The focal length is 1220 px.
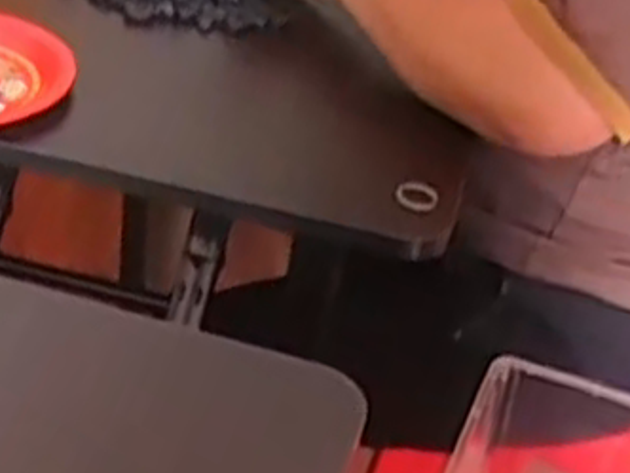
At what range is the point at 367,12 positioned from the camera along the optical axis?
0.865 meters

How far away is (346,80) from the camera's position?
90.9 centimetres

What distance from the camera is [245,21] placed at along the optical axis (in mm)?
946

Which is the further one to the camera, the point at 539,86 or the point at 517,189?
the point at 517,189

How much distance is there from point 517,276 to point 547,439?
6.06 inches

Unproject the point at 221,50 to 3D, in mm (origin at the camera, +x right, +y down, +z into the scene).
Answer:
(-70, -139, 916)

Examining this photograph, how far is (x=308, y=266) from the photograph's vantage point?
99.7 cm

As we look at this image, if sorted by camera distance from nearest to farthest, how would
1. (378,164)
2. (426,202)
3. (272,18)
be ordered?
1. (426,202)
2. (378,164)
3. (272,18)

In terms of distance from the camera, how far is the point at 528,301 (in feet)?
3.177

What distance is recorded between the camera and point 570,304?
3.150 ft

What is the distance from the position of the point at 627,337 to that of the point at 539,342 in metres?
0.065

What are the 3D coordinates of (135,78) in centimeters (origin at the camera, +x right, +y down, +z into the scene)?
(-12.5, -11.0, 85.1)

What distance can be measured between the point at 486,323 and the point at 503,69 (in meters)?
0.272

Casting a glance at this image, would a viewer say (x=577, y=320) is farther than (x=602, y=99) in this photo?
Yes

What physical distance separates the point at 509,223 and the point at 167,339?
1.394ft

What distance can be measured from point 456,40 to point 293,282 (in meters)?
0.296

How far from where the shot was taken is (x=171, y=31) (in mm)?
925

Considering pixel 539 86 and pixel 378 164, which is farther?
pixel 378 164

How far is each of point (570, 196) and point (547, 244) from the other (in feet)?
0.145

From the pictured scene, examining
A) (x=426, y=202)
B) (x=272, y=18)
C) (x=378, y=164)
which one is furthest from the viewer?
(x=272, y=18)

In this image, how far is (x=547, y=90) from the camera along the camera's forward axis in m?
0.780

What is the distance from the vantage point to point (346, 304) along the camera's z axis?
101.3 cm

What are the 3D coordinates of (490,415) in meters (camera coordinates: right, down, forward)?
(0.128, 0.131, 0.912)
